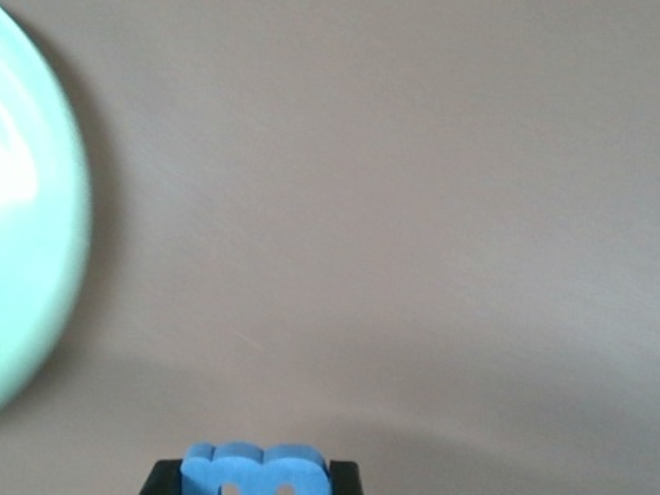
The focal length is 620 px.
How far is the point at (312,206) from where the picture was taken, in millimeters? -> Around 256 mm
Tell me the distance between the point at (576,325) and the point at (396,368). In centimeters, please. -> Around 7.6 cm
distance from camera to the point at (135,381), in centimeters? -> Around 25.1 cm
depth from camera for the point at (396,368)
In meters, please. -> Around 0.255 m
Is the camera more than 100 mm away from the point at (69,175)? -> Yes
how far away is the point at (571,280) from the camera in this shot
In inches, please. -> Around 10.2 in
